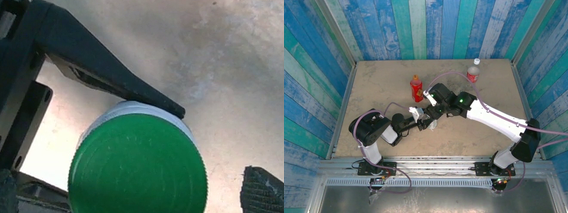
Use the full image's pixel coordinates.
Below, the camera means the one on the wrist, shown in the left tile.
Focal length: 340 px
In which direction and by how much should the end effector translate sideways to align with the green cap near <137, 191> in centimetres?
0.2 to the right
